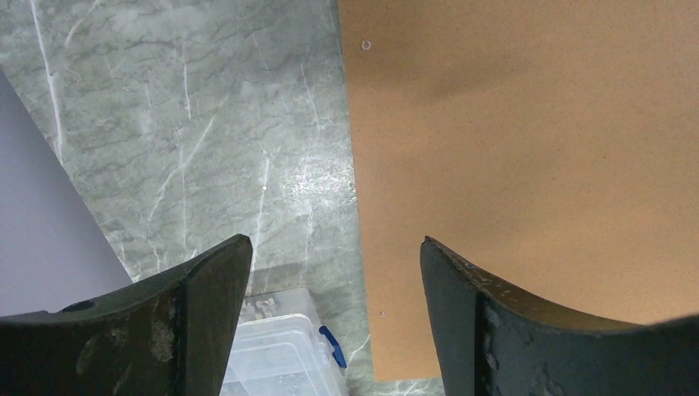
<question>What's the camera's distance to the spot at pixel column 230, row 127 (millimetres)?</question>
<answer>approximately 215 mm</answer>
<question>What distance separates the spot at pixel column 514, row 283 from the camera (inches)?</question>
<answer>approximately 10.9 in</answer>
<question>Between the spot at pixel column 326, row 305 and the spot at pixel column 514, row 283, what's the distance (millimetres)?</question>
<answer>approximately 150 mm</answer>
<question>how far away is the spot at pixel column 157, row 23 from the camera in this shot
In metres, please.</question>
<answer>approximately 0.186 m</answer>
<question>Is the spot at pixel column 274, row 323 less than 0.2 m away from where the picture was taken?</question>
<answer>no</answer>
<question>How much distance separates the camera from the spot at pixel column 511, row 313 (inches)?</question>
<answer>approximately 2.8 in</answer>
